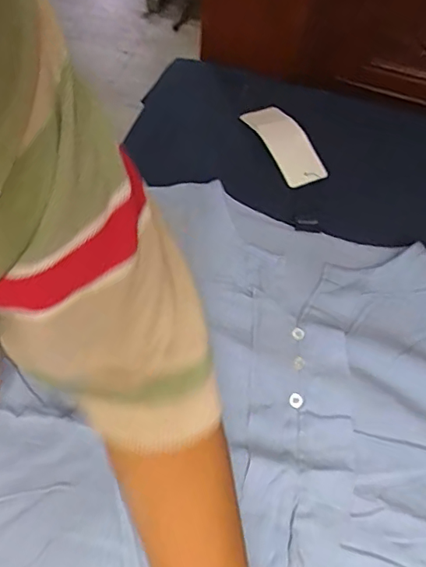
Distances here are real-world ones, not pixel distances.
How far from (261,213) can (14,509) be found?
0.335m

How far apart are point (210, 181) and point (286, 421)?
0.813ft

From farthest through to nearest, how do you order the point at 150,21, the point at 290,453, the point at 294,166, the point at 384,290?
1. the point at 150,21
2. the point at 294,166
3. the point at 384,290
4. the point at 290,453

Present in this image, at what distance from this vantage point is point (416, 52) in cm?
62.0

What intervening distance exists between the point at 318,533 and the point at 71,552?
0.554ft

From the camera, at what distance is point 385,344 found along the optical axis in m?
0.444

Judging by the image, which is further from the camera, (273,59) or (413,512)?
(273,59)

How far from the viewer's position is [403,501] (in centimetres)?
38.0

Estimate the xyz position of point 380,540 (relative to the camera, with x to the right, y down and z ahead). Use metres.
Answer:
(0.117, 0.180, 0.366)

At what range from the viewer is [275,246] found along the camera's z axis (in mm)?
500

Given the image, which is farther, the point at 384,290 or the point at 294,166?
the point at 294,166

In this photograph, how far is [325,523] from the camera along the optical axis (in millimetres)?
368

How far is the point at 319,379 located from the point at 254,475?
3.67 inches

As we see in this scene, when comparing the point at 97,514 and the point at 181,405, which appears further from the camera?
the point at 97,514

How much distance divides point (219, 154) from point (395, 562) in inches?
15.61

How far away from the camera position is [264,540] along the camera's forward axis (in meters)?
0.358

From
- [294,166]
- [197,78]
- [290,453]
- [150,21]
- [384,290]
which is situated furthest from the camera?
[150,21]

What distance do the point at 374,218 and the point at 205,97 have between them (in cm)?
25.3

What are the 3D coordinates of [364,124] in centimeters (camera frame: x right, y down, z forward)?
(18.4, -19.5, 63.5)

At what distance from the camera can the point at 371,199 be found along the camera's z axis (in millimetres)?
645

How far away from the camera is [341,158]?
25.41 inches

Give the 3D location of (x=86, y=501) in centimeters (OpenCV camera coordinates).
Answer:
(-8.8, 15.3, 36.7)

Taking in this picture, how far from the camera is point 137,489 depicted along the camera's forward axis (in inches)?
10.97
